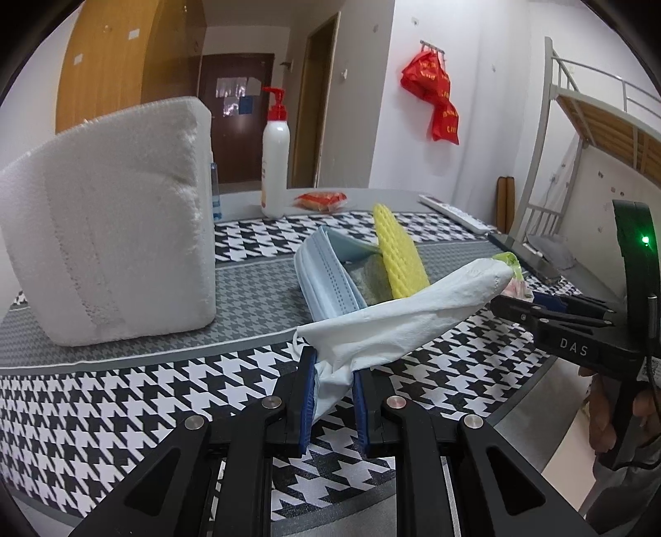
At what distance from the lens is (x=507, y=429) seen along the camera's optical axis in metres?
0.127

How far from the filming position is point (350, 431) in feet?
0.425

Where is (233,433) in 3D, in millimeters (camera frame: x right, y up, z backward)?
(-29, -43, -61)

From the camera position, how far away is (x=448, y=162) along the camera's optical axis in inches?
58.63

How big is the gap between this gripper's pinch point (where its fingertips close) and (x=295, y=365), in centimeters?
4.6

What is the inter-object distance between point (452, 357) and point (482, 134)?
6.717 feet

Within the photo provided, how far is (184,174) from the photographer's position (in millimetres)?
115

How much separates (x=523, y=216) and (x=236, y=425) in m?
1.606

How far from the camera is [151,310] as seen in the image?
147mm

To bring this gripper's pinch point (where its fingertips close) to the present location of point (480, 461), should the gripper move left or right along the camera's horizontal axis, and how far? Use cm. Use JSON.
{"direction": "right", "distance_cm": 4.0}

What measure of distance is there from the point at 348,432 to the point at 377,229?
15.8 centimetres

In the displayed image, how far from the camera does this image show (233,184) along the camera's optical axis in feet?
10.807

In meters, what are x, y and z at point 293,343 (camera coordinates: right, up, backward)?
(-0.028, -0.041, -0.179)

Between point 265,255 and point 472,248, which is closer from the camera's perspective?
point 265,255

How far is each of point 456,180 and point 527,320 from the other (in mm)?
1844

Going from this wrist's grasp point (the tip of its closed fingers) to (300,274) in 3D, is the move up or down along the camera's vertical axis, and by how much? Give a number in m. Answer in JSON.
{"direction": "up", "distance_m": 0.045}

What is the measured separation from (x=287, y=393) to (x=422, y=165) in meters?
1.687

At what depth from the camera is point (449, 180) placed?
1.583m

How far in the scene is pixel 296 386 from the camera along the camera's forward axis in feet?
0.291

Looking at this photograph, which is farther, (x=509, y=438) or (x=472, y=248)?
(x=472, y=248)

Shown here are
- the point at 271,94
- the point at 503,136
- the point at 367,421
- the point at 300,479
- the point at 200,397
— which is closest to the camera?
the point at 367,421

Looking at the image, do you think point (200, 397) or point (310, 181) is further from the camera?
point (310, 181)

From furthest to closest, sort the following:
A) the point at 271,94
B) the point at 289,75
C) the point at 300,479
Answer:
1. the point at 271,94
2. the point at 289,75
3. the point at 300,479

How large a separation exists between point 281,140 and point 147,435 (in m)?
0.356

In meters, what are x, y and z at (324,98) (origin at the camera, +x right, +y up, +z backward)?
(-0.071, 1.660, -1.786)

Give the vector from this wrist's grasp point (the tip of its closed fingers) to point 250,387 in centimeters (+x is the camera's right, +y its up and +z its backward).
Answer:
(-5.1, -2.8, -1.6)

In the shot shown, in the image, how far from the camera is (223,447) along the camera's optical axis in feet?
0.201
